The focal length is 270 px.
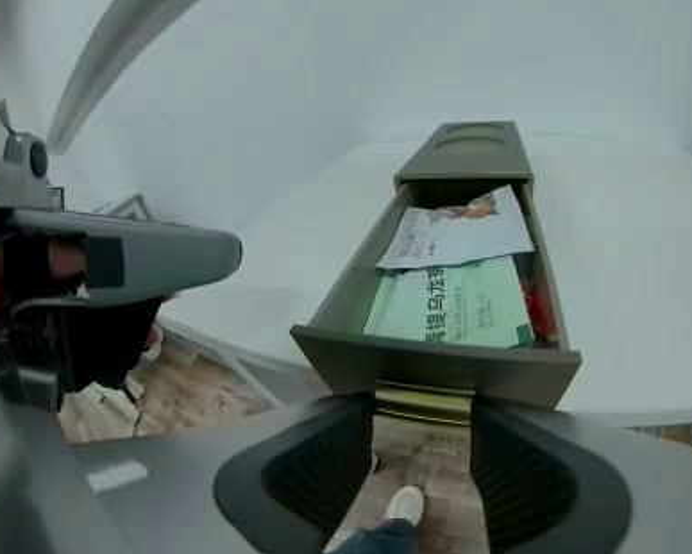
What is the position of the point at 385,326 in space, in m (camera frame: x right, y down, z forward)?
(0.021, 0.027, 0.145)

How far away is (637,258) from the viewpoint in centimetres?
14.8

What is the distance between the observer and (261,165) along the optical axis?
914 mm

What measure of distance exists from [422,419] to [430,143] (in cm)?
29.3

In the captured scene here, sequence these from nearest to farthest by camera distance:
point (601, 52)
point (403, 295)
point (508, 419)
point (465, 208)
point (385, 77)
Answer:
point (508, 419)
point (403, 295)
point (465, 208)
point (601, 52)
point (385, 77)

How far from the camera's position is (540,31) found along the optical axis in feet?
1.042

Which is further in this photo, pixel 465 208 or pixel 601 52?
pixel 601 52

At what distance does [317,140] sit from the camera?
750mm

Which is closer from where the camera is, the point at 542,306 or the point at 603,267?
the point at 542,306

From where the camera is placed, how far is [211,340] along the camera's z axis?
23.9 cm

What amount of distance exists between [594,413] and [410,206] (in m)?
0.201

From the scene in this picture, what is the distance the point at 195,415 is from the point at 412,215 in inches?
55.65

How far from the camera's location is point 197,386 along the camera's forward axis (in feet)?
4.300

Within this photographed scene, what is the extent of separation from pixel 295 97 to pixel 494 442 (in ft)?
2.797

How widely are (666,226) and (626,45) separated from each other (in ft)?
1.496

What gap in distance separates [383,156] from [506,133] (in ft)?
0.979

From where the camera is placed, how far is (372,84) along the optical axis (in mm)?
572

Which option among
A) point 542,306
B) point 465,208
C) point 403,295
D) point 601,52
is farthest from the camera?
point 601,52

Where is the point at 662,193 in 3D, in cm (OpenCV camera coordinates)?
(40.6, -11.1, 18.8)

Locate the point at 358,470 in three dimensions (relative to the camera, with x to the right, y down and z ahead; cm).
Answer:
(0.1, 8.1, 10.2)

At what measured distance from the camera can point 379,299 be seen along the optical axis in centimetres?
15.8

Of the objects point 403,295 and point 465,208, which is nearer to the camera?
point 403,295

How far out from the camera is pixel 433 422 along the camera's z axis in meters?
0.104
